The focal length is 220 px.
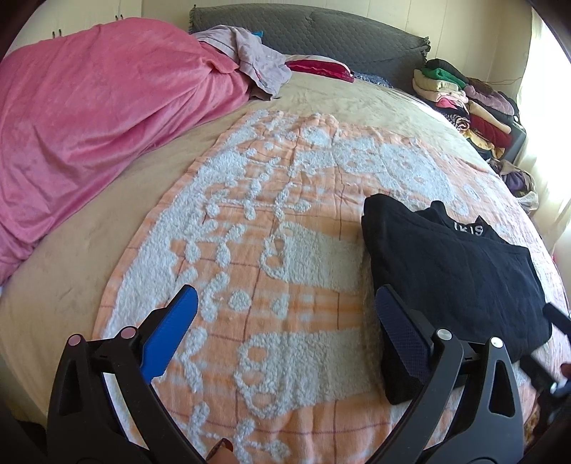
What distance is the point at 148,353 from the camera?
0.191 feet

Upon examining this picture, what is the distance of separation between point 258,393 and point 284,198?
0.712 feet

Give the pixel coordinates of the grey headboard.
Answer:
[321, 32]

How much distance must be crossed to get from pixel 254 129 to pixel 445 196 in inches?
16.23

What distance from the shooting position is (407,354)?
0.07 meters

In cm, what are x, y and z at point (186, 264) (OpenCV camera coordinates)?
(-9.9, 3.7, 20.3)

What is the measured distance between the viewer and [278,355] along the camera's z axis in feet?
0.50

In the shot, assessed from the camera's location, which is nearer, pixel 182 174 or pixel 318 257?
pixel 318 257

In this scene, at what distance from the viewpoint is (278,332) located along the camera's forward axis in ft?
0.55

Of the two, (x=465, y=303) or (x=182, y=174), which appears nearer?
(x=465, y=303)

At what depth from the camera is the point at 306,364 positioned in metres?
0.15

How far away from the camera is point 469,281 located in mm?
192

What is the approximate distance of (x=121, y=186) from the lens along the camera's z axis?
0.924 feet

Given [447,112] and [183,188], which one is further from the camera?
[447,112]

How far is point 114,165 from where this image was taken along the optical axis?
27.1cm

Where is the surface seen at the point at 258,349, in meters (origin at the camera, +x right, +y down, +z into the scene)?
(-0.021, 0.098, 0.156)

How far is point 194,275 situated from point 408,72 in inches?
84.77

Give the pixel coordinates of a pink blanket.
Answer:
(93, 129)

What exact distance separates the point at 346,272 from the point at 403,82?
2.03 m
